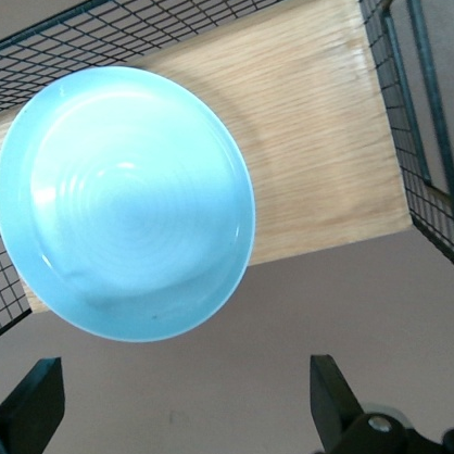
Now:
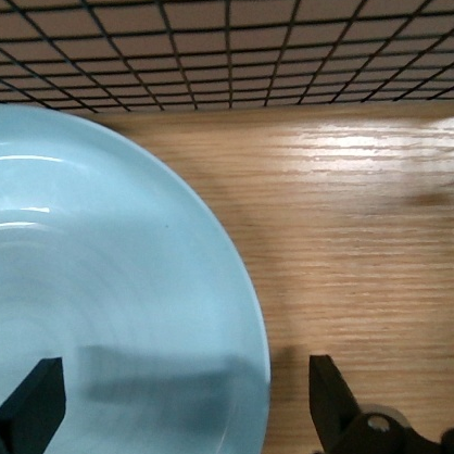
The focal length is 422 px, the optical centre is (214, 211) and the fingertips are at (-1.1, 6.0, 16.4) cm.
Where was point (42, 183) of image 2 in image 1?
[112, 108]
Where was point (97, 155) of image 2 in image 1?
[137, 86]
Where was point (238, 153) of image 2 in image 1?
[209, 59]
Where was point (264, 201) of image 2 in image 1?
[230, 83]
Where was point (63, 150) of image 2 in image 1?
[115, 87]
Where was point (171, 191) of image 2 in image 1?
[178, 95]
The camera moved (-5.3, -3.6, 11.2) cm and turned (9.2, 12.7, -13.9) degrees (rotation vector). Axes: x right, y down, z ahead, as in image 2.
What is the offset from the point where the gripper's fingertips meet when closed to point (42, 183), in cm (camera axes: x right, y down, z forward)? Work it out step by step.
In image 1: (112, 108)
Lens distortion: small
Without the rotation = (112, 108) rotated by (-9.2, -12.7, 13.9) degrees = (33, 138)
Disparity in y = 138 − 183 = -45 px
Pixels from centre = 138 − 211 = -73 px
Depth = (focal length × move down − pixels from centre × move ahead) / disparity = (422 × (-3.6) − (-73) × 11.2) / (-45) = (-1519.2 − (-817.6)) / (-45) = -701.6 / (-45) = 15.6 cm
Right of the camera = (x − centre x) × depth / focal length = (42 − 214) × 15.6 / 422 = -6.4 cm
Down from the camera = (y − centre y) × depth / focal length = (183 − 211) × 15.6 / 422 = -1.0 cm
Offset = (right, down, depth) − fingertips = (-6.4, -1.0, 15.6) − (-1.1, 6.0, 16.4) = (-5.3, -7.0, -0.8) cm
Between the fingers? no
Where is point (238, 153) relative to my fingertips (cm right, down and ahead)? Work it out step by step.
In image 1: (209, 59)
Lens distortion: small
Without the rotation = (209, 59) rotated by (-9.2, -12.7, 13.9) degrees = (145, 122)
Disparity in x = 145 − 238 = -93 px
Pixels from centre = 145 − 214 = -69 px
Depth = (focal length × move right − pixels from centre × move ahead) / disparity = (422 × (-5.3) − (-69) × 11.2) / (-93) = (-2236.6 − (-772.8)) / (-93) = -1463.8 / (-93) = 15.7 cm
Right of the camera = (x − centre x) × depth / focal length = (238 − 214) × 15.7 / 422 = 0.9 cm
Down from the camera = (y − centre y) × depth / focal length = (153 − 211) × 15.7 / 422 = -2.2 cm
Offset = (right, down, depth) − fingertips = (0.9, -2.2, 15.7) − (-1.1, 6.0, 16.4) = (2.0, -8.2, -0.7) cm
Between the fingers? no
